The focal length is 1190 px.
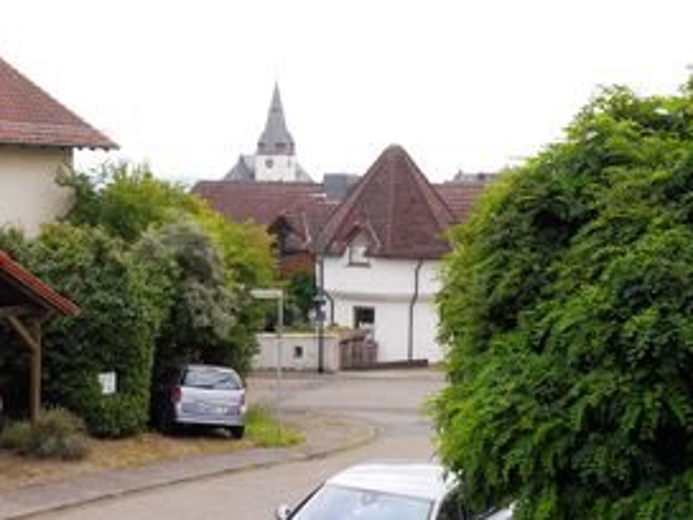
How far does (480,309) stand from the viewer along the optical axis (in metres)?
7.86

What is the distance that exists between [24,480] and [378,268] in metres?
29.0

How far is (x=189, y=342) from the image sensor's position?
24.2 meters

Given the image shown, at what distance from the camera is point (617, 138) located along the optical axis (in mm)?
7723

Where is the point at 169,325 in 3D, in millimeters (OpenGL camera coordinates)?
(-3486, -1272, -23545)

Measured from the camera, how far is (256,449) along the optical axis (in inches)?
877

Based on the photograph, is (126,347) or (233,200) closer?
(126,347)

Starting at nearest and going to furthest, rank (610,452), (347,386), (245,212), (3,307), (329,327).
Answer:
1. (610,452)
2. (3,307)
3. (347,386)
4. (329,327)
5. (245,212)

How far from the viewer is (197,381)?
22.7 meters

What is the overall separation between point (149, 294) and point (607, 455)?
15949mm

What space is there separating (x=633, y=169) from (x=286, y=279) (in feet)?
138

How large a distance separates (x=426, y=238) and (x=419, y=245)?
0.43 meters

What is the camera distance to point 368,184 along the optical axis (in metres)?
47.4

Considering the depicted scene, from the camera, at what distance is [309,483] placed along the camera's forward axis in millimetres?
19106

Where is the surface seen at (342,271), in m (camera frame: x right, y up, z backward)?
(-0.15, -0.43, -46.73)

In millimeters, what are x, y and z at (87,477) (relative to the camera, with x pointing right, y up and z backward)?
(-3913, -3288, -18194)

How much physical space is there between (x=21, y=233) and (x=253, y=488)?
25.0ft

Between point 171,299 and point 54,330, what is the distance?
277 cm

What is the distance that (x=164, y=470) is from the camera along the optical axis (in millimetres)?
19300

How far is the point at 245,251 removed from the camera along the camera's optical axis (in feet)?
127

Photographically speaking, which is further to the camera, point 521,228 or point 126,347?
point 126,347

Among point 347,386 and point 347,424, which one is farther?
point 347,386

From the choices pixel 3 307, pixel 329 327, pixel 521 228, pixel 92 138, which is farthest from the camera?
pixel 329 327
